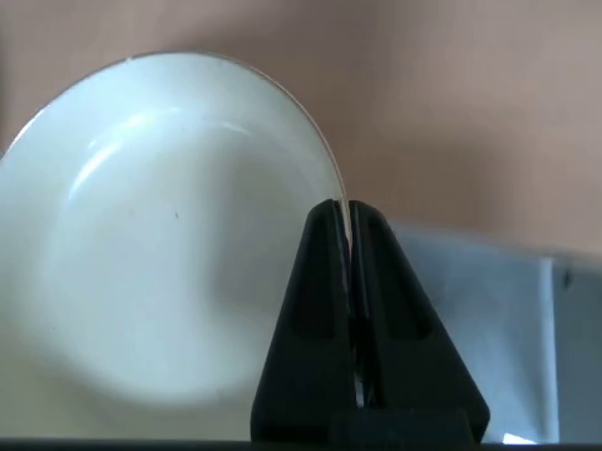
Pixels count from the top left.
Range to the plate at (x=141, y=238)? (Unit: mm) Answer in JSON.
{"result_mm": 201}
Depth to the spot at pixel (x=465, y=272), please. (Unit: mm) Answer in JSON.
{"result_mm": 895}
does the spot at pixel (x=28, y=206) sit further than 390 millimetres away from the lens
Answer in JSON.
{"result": false}
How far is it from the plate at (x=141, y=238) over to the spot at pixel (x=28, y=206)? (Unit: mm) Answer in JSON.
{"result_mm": 55}
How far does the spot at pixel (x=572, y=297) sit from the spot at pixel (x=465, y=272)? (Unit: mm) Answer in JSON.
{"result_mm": 342}
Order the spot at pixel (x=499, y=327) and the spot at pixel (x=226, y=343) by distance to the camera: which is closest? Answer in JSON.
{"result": "spot at pixel (x=226, y=343)"}
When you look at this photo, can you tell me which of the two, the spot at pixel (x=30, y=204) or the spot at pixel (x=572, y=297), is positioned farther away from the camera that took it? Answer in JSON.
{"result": "spot at pixel (x=572, y=297)"}
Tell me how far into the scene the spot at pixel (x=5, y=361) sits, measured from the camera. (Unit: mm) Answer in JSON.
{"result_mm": 180}
